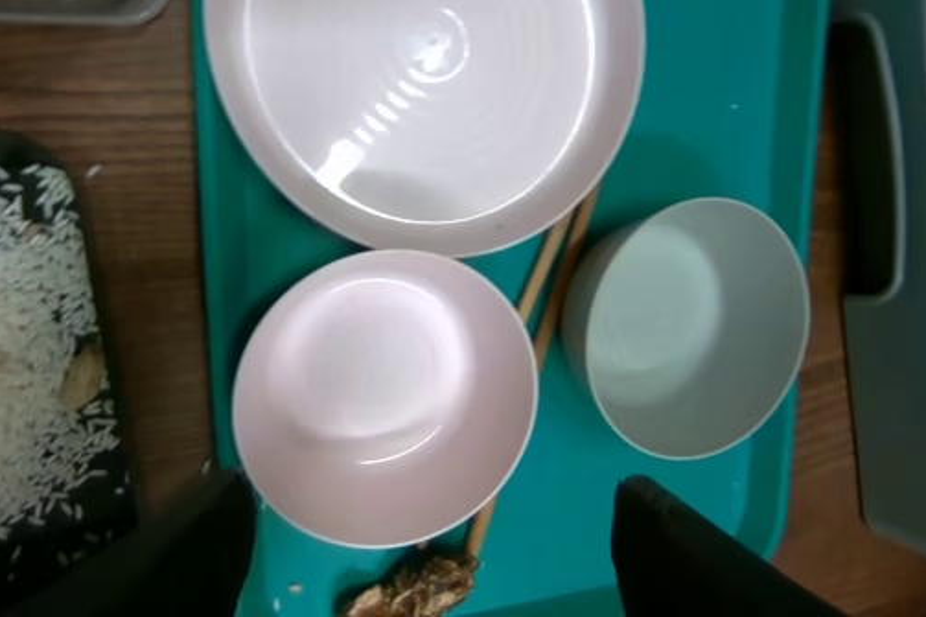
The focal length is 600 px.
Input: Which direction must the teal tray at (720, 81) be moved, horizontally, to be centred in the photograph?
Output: left
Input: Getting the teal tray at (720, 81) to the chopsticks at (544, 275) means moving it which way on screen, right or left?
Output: left
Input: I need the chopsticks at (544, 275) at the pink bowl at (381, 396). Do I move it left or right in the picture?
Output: left
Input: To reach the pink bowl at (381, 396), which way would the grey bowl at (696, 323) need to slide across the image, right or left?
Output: left
